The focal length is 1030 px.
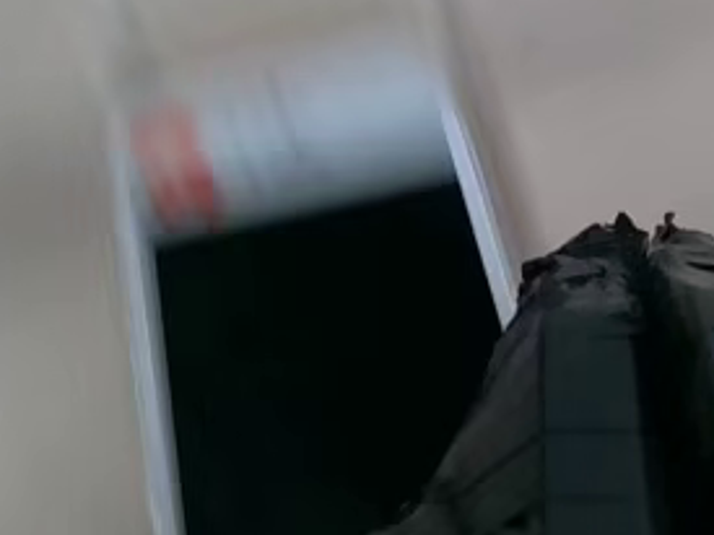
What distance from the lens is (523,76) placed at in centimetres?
17.6

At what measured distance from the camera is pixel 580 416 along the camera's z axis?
0.207ft

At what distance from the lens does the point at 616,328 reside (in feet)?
0.234

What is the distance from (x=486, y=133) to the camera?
17.2 centimetres

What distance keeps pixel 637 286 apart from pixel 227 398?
0.092 metres

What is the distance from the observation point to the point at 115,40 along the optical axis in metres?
0.182

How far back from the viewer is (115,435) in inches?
6.26

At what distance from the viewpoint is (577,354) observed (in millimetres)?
68

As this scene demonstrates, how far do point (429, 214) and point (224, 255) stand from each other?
0.033m

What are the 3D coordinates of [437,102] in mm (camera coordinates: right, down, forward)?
(14, -28, 175)

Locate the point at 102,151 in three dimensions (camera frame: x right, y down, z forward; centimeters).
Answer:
(-4.1, -1.9, 17.6)

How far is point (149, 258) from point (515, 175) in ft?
0.197

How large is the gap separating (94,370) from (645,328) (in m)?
0.108

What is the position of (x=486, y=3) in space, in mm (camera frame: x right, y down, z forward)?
(23, -48, 182)

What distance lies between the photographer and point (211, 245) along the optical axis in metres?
0.170

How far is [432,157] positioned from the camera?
17.1 centimetres

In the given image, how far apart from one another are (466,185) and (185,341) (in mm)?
50

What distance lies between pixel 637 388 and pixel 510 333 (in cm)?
1.7
